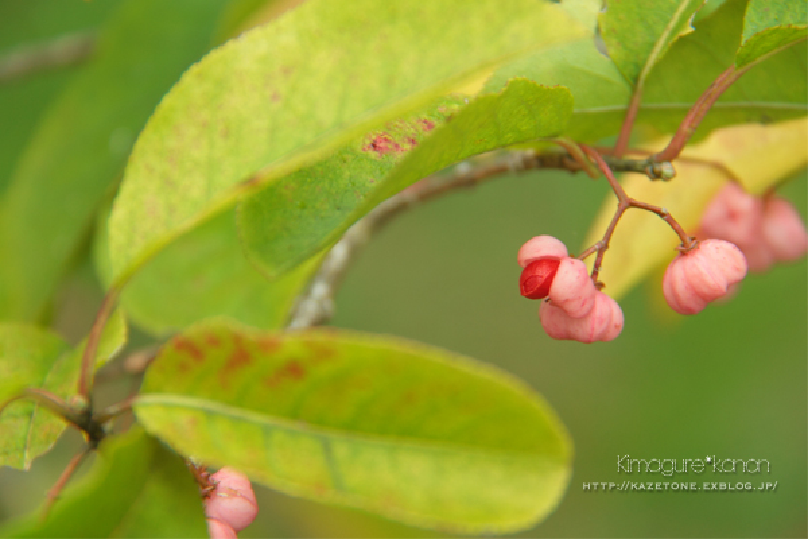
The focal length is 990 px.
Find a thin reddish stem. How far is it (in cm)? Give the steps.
Pixel: (620, 213)
Endpoints: (581, 144), (683, 248)
Apparent size = sqrt((683 - 581)^2 + (248 - 144)^2) = 146 px
Physical size: about 1.7 cm
Depth = focal length * physical size / apparent size = 990 * 1.7 / 146 = 11.5 cm
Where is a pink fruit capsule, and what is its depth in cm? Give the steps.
Pixel: (703, 275)
Endpoints: (665, 299), (739, 249)
Apparent size = sqrt((739 - 665)^2 + (299 - 249)^2) = 89 px
Physical size: about 1.1 cm
Depth = focal length * physical size / apparent size = 990 * 1.1 / 89 = 12.2 cm
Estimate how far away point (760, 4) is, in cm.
10.9
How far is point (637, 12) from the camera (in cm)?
11.5
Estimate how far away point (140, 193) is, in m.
0.107
